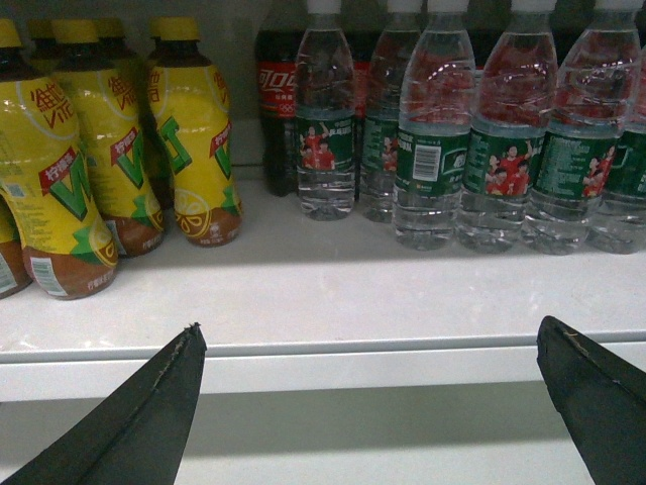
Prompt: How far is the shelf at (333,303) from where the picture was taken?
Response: Roughly 33.4 cm.

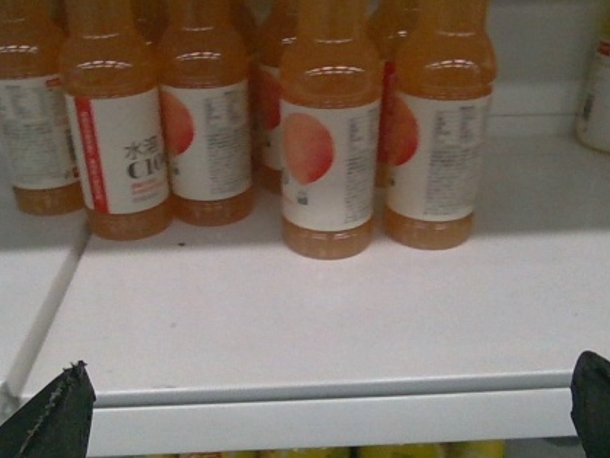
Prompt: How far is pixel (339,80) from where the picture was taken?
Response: Roughly 34.3 cm.

